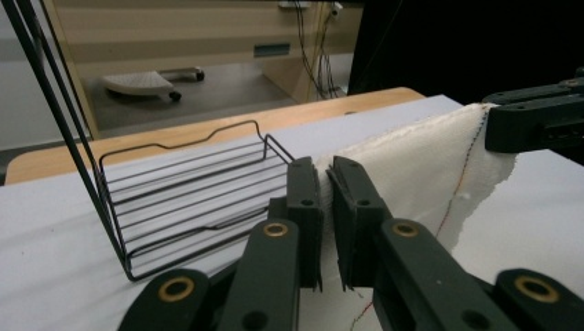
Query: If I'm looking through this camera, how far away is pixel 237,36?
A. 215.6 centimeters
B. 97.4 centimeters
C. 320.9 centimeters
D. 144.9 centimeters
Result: D.
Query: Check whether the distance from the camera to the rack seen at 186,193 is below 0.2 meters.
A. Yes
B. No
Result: B.
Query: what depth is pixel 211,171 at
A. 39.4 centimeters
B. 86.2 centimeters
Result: A.
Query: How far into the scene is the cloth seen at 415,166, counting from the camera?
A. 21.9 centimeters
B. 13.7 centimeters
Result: B.
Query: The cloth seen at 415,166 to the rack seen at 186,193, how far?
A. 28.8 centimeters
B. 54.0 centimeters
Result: A.
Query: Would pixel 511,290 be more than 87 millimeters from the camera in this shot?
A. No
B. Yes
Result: A.
